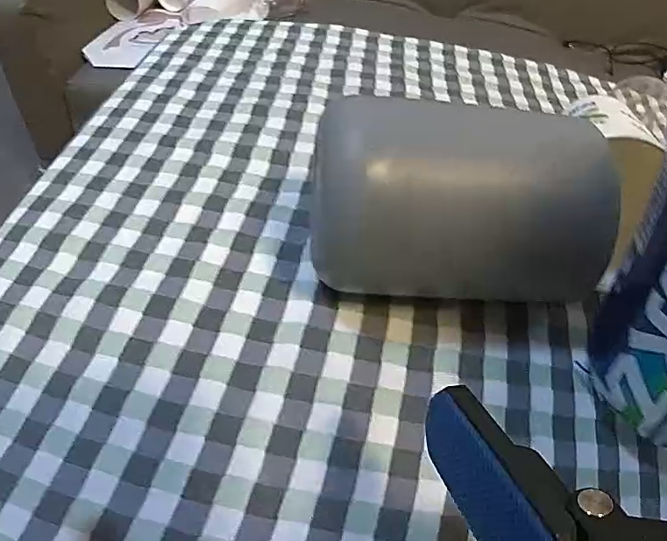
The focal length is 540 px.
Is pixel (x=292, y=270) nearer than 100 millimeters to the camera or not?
No
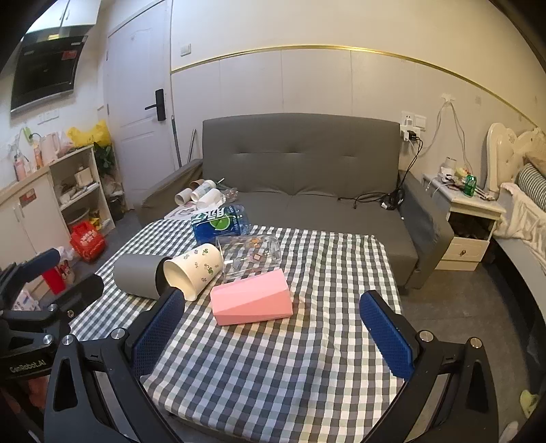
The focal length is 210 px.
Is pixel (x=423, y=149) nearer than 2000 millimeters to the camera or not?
Yes
